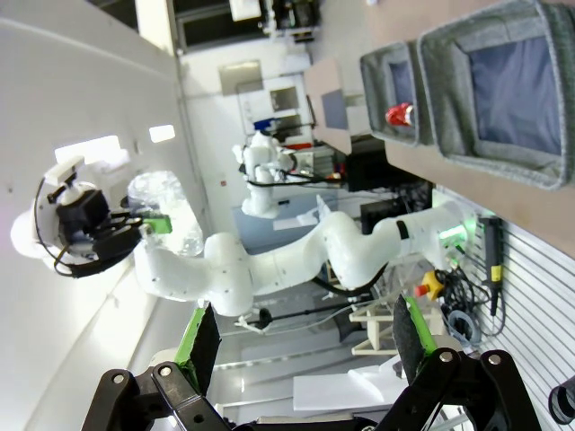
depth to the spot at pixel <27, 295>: 1.37 m
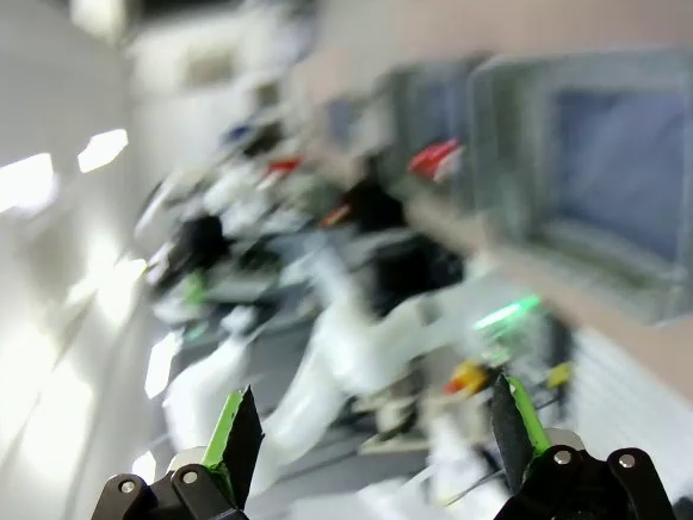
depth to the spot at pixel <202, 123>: 5.57 m
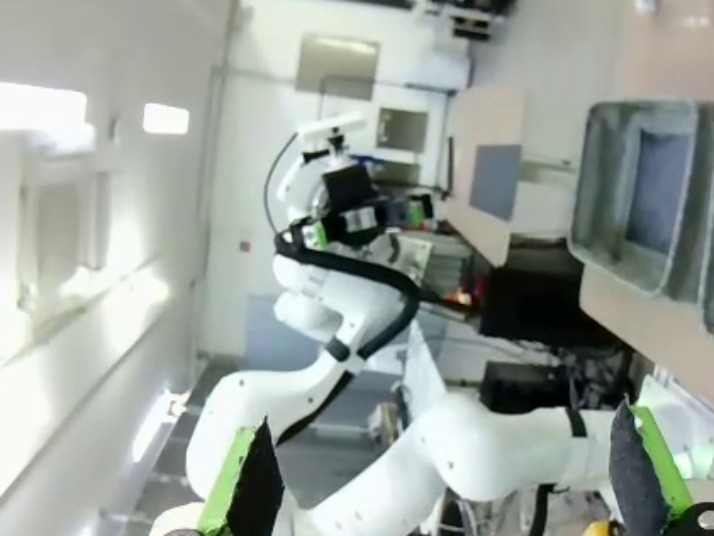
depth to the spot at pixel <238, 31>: 5.77 m
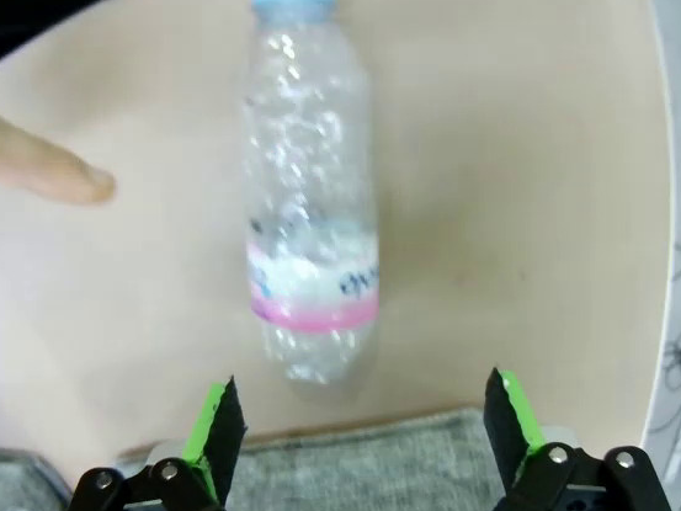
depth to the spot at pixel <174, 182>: 0.21 m
